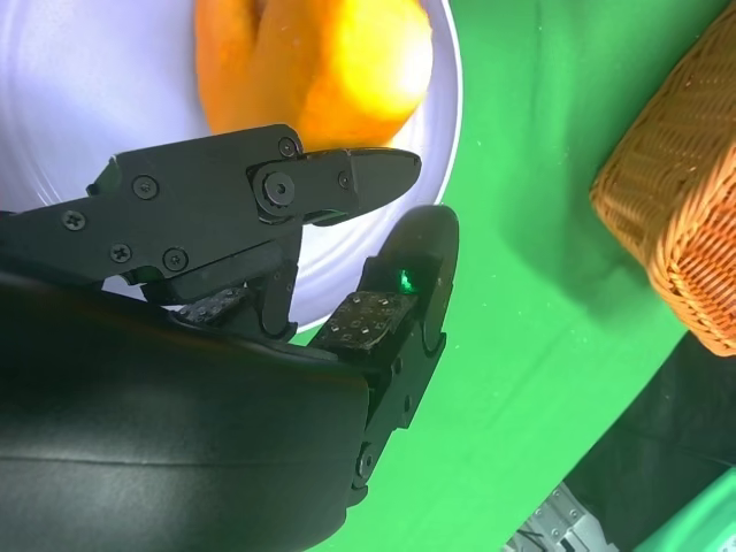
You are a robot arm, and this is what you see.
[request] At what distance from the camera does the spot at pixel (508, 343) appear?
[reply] 34.0 cm
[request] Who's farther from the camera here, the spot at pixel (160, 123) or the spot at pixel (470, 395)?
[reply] The spot at pixel (470, 395)
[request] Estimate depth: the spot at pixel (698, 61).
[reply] 27.8 cm
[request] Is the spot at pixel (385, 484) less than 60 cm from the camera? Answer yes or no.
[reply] Yes
